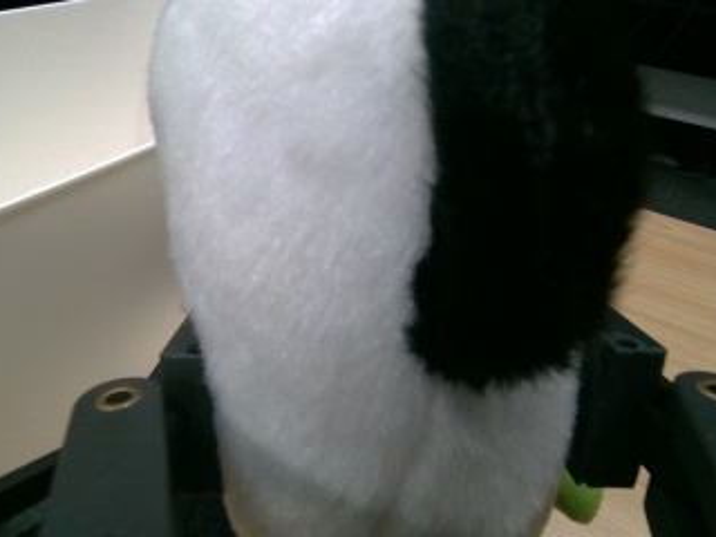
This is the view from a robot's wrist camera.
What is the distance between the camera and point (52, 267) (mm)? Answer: 128 mm
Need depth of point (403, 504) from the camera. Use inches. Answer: 2.6 in
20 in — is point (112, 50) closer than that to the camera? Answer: Yes
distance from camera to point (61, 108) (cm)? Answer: 28.7 cm
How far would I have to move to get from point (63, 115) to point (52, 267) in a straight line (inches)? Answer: 8.3 in
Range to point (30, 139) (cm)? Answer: 27.8 cm
